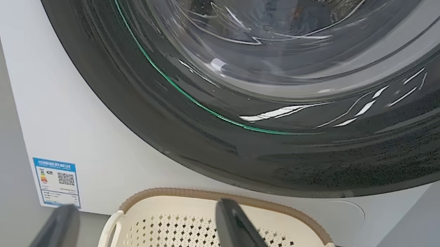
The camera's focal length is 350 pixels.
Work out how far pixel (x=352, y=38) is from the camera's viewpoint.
Pixel (x=352, y=38) is at a depth of 15.4 inches.
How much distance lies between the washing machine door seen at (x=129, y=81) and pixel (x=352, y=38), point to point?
The segment joining the washing machine door seen at (x=129, y=81) and pixel (x=352, y=38) has a length of 9.3 inches.
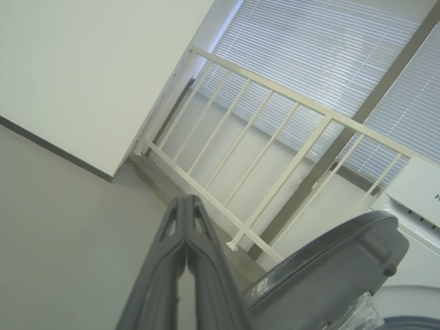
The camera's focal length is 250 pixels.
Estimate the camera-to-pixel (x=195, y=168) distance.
In this image, the depth of pixel (x=195, y=168) is roughly 56.7 inches.
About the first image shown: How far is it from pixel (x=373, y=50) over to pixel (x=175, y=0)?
distance from pixel (x=373, y=50) to pixel (x=175, y=0) is roughly 8.3 inches
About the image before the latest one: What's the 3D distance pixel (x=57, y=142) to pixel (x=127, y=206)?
The estimated distance from pixel (x=127, y=206) to pixel (x=57, y=142) is 5.1 inches.
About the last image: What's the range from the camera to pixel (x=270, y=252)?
From where the picture was taken, pixel (x=270, y=252) is about 47.7 inches away.
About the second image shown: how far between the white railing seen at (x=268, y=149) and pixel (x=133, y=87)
The segment joining the white railing seen at (x=268, y=149) and pixel (x=133, y=87) has a length of 29.9 inches.
